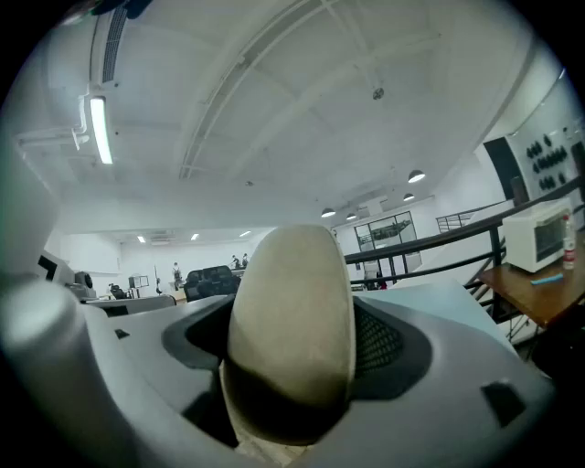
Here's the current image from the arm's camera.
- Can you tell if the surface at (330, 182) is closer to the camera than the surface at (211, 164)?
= no
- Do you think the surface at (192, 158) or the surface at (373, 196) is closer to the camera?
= surface at (192, 158)
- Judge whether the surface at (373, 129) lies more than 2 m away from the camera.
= yes
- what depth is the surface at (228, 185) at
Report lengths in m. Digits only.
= 3.47
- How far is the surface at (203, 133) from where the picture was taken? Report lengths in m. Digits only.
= 1.89
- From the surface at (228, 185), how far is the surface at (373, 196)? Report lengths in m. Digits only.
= 5.61
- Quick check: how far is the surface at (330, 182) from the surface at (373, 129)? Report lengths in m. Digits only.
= 2.18
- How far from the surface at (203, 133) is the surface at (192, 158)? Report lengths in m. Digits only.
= 0.67
